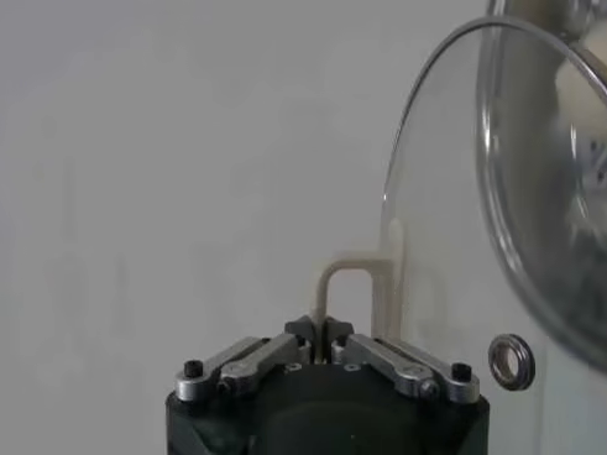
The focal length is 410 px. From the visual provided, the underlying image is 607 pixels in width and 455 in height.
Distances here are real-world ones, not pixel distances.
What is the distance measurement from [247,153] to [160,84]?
0.480 feet

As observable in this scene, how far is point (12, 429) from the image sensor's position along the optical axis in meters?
0.58

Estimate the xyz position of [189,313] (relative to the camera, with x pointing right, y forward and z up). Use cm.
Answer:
(-16.1, 56.8, -12.1)

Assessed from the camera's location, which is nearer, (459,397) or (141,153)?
(459,397)

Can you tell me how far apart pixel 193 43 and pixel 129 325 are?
0.39 metres

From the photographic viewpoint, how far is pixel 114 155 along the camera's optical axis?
53.9 cm

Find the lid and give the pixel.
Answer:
(539, 236)

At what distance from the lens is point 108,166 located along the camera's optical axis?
1.773 feet

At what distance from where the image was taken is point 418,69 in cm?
54.3

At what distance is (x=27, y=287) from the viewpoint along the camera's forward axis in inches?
21.80

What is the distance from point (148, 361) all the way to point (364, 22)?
551mm

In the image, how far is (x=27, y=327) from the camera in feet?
1.84

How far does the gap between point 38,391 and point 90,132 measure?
378 mm

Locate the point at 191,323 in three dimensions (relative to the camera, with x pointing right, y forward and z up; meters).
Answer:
(-0.159, 0.570, -0.135)

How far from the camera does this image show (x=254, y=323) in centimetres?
57.3

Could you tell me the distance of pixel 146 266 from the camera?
0.56m

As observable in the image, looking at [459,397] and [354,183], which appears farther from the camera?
[354,183]
